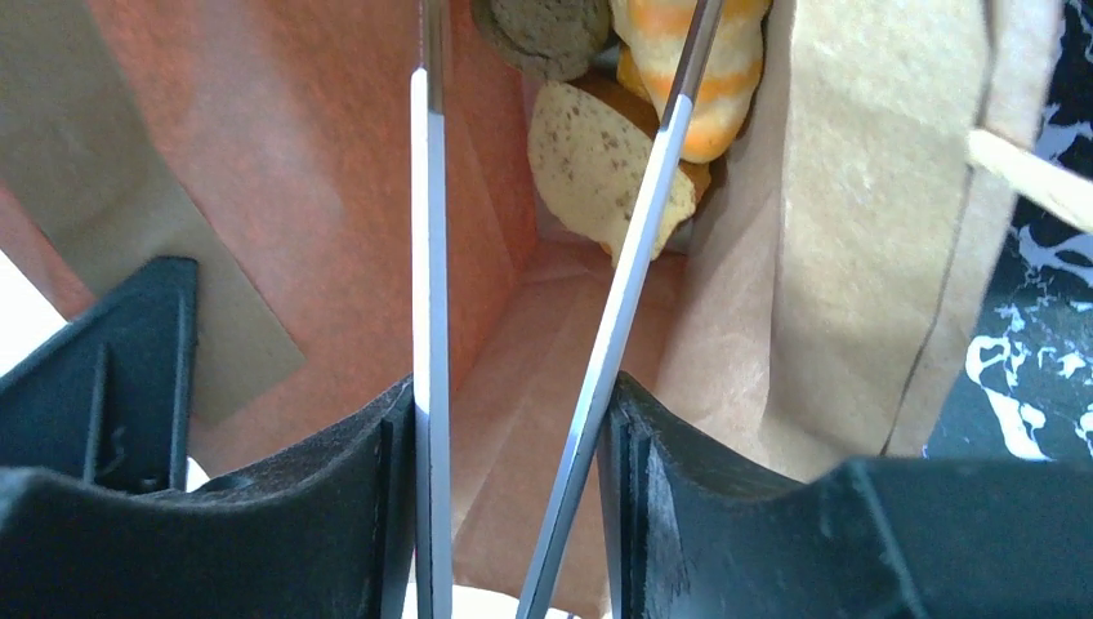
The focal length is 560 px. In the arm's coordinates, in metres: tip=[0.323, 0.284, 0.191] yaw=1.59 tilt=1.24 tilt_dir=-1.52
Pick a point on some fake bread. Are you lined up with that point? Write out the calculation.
Fake bread: pixel (593, 123)
Going straight down, the gripper lands at: (1001, 233)
Gap right in the picture ~ -0.128 m
Gap up in the picture ~ -0.018 m (measured in the arm's xy plane; from this camera angle, the point appears above the landing spot)
Picture right, in the arm's axes = (cos(yaw), sin(yaw)) = (cos(1.59), sin(1.59)) = (-0.019, 1.000)
Picture up, in the arm's axes = (-sin(yaw), cos(yaw)) = (-1.000, -0.019)
Move = gap right * picture right + gap up * picture up = -0.128 * (-0.019, 1.000) + (-0.018) * (-1.000, -0.019) = (0.020, -0.128) m
Target = tip + move = (0.323, 0.284) + (0.020, -0.128) = (0.343, 0.156) m
Length of the move = sqrt(0.020**2 + (-0.128)**2) = 0.130 m
Lined up (within 0.02 m)? 0.130 >= 0.02, so no
